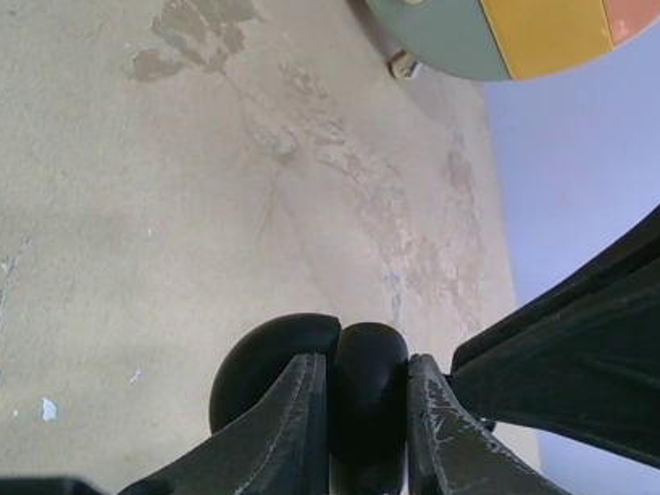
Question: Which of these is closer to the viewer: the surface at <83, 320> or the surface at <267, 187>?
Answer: The surface at <83, 320>.

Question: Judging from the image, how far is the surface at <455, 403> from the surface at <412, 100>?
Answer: 19.0 in.

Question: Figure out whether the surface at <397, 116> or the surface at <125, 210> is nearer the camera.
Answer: The surface at <125, 210>.

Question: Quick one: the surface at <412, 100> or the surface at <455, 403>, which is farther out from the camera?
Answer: The surface at <412, 100>.

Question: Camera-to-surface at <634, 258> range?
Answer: 6.2 in.

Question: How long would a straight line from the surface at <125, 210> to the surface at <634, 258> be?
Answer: 7.5 in.

